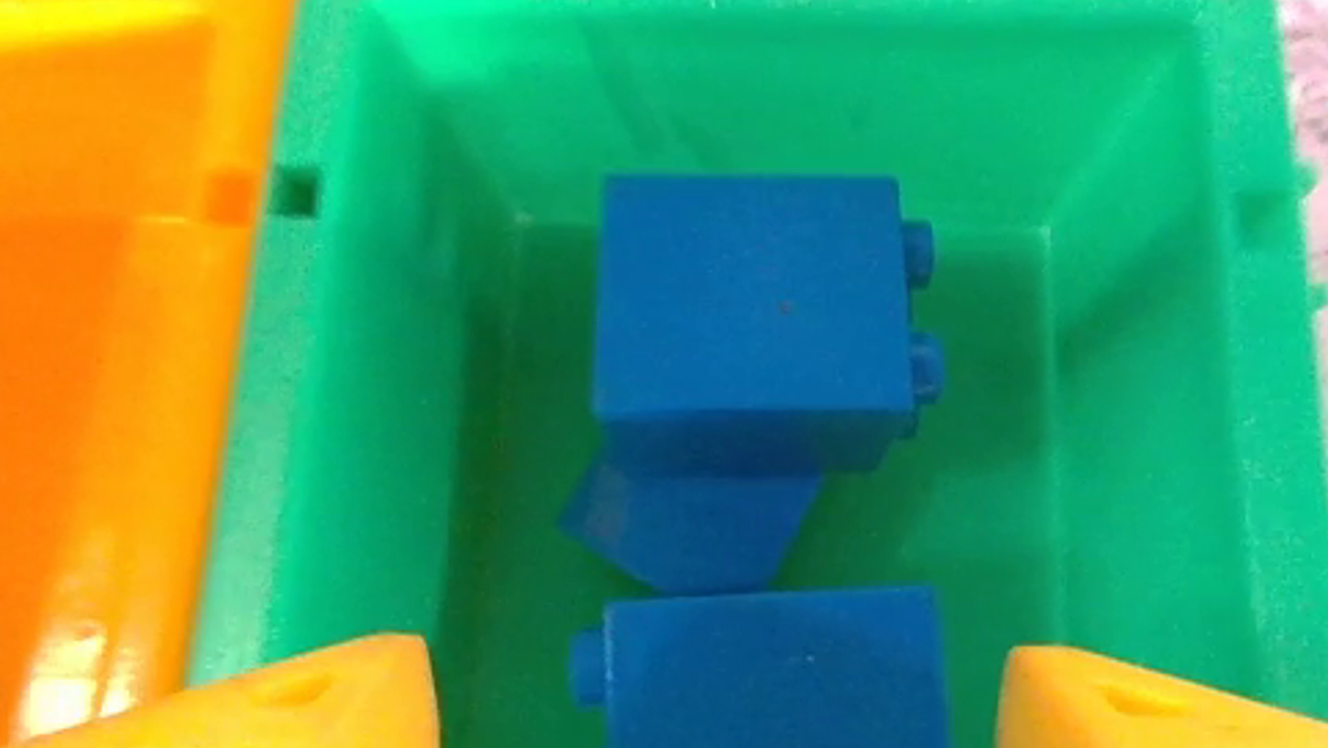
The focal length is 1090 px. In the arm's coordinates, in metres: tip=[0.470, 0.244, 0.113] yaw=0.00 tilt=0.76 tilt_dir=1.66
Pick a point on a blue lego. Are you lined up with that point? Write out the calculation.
Blue lego: at (782, 741)
Going straight down, the gripper lands at: (741, 688)
Gap right in the picture ≈ 0.004 m
Gap up in the picture ≈ -0.005 m
Picture right, in the arm's axes = (cos(yaw), sin(yaw)) = (cos(0.00), sin(0.00)) = (1.000, 0.000)
Picture up, in the arm's axes = (-sin(yaw), cos(yaw)) = (0.000, 1.000)
Move = gap right × picture right + gap up × picture up = 0.004 × (1.000, 0.000) + (-0.005) × (0.000, 1.000) = (0.004, -0.005) m
New position = tip + move = (0.470, 0.244) + (0.004, -0.005) = (0.474, 0.239) m
Length of the move = √(0.004² + (-0.005)²) = 0.006 m
Lined up (within 0.02 m)? 0.006 < 0.02, so yes
